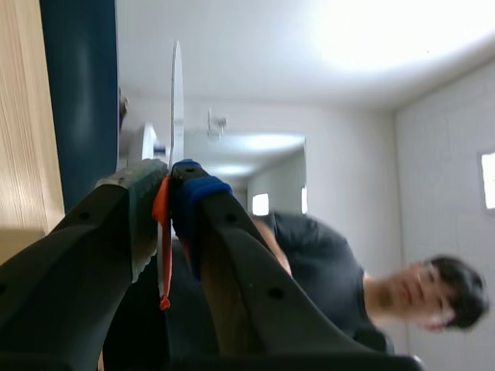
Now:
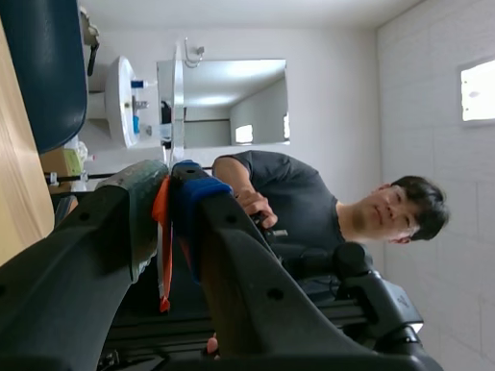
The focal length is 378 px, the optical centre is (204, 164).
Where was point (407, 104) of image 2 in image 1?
[426, 186]
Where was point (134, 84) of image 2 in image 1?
[156, 149]
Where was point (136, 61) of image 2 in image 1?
[159, 129]
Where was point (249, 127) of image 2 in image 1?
[266, 196]
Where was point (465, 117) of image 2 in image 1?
[489, 204]
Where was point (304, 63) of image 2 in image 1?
[323, 141]
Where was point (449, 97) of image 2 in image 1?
[470, 182]
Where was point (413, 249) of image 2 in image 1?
[438, 342]
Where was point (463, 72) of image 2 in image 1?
[483, 157]
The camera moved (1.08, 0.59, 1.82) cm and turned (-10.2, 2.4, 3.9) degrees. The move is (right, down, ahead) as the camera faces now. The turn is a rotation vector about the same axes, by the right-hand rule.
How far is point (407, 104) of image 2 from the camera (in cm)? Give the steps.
Match in image 1: (426, 186)
Lens distortion: small
With the camera's turn undone = (426, 186) rotated by (10.2, -2.4, -3.9) degrees = (406, 104)
Shift in x = 406 - 407 = -1 px, too small to triangulate
Depth by eye ~ 239.8 cm
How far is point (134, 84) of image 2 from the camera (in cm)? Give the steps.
Match in image 1: (156, 149)
Lens distortion: small
With the camera's turn undone = (156, 149) rotated by (10.2, -2.4, -3.9) degrees = (135, 84)
Shift in x = 135 - 134 = 1 px, too small to triangulate
Depth by eye ~ 248.6 cm
